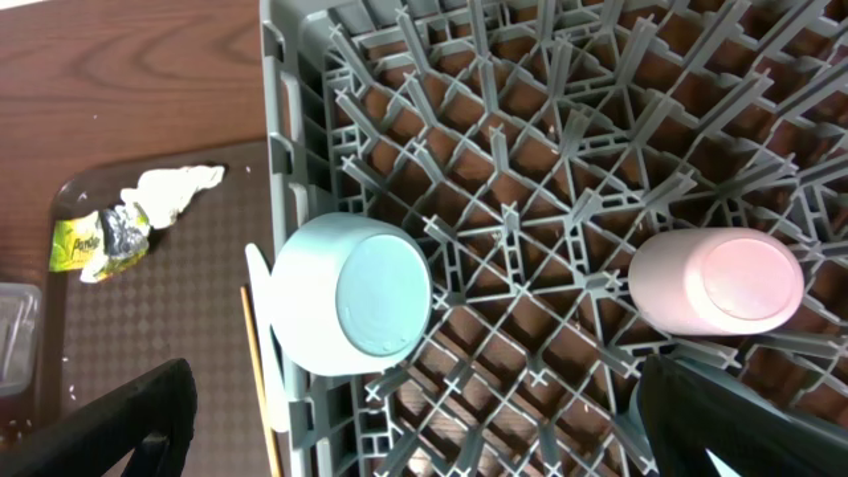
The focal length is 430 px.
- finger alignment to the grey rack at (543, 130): Right 4.0 in and up 0.1 in.
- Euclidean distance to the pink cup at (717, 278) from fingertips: 8.3 in.
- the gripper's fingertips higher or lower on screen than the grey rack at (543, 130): Lower.
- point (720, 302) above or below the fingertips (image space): Above.
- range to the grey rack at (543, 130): 14.3 in.
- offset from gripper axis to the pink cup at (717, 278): Right 6.3 in and down 1.8 in.
